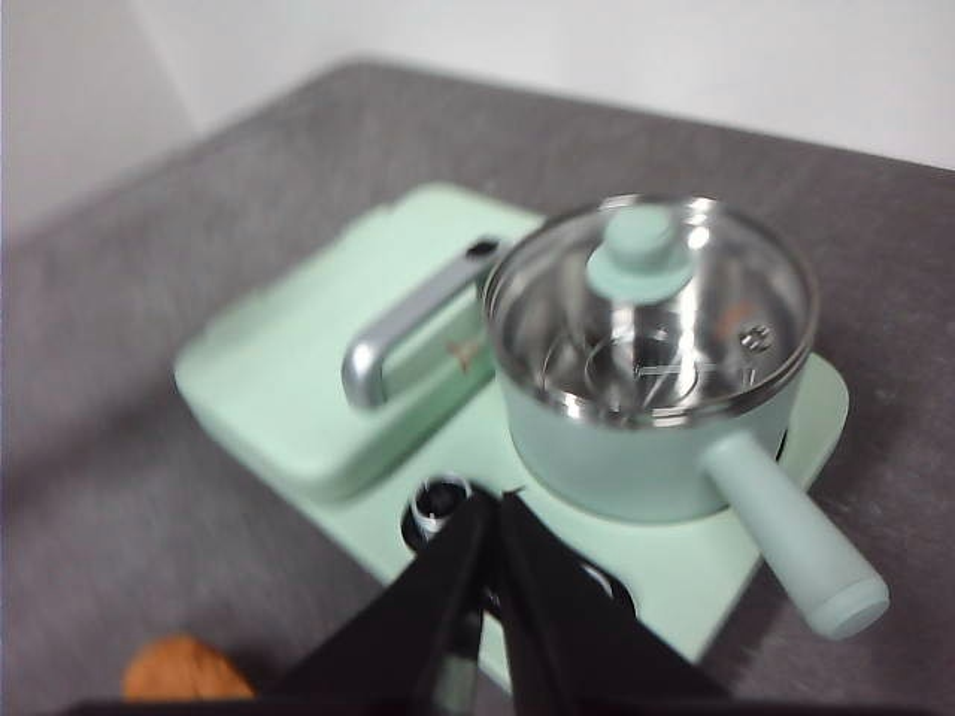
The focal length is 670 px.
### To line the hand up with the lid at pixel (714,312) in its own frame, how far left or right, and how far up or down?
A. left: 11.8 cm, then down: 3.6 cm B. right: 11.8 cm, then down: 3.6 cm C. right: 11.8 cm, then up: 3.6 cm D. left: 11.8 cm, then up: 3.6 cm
B

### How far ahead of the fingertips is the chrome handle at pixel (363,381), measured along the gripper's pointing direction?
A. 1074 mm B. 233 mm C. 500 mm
B

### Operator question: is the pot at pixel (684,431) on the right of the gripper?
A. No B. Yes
B

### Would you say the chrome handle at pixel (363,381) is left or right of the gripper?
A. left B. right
A

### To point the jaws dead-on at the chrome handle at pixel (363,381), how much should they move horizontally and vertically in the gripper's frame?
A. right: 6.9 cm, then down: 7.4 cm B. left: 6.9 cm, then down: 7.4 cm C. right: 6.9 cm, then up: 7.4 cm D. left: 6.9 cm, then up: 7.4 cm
B

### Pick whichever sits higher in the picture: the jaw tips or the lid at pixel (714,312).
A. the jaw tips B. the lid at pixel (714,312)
B

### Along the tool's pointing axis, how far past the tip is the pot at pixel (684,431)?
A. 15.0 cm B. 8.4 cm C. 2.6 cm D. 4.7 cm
A

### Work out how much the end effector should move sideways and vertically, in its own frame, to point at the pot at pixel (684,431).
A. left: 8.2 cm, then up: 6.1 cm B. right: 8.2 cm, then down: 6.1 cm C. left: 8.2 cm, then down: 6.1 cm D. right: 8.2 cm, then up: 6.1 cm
B

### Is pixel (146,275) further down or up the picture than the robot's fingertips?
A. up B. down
A

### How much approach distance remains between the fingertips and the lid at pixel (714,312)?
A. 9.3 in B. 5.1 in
A

